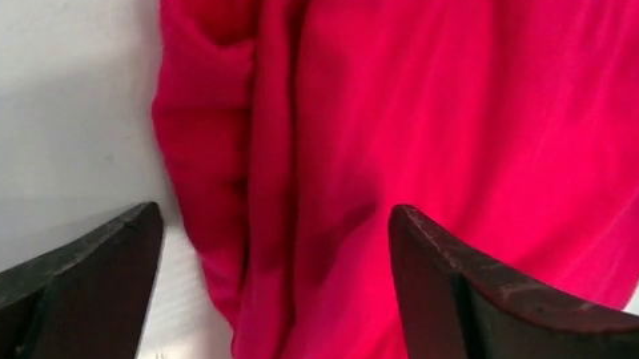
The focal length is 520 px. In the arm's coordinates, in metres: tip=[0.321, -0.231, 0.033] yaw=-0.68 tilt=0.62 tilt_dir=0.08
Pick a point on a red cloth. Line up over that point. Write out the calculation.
Red cloth: at (462, 31)
Where the gripper would land: (272, 215)
Gap right in the picture ≈ 0.058 m
Gap up in the picture ≈ 0.047 m
Picture right, in the arm's axes = (cos(yaw), sin(yaw)) = (cos(-0.68), sin(-0.68)) = (0.778, -0.629)
Picture up, in the arm's axes = (-sin(yaw), cos(yaw)) = (0.629, 0.778)
Move = gap right * picture right + gap up * picture up = 0.058 * (0.778, -0.629) + 0.047 * (0.629, 0.778) = (0.075, 0.000) m
New position = tip + move = (0.321, -0.231) + (0.075, 0.000) = (0.396, -0.231) m
Distance to move = sqrt(0.075^2 + 0.000^2) = 0.075 m
Lined up to begin with (within 0.02 m)? 0.075 >= 0.02, so no
